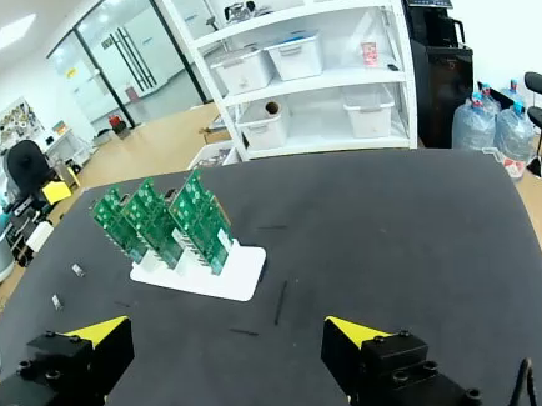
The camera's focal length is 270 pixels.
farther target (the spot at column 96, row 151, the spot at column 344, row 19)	the spot at column 96, row 151
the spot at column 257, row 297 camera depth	30cm
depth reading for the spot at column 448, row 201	32cm
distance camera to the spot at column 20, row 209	25cm
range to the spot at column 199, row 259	29cm
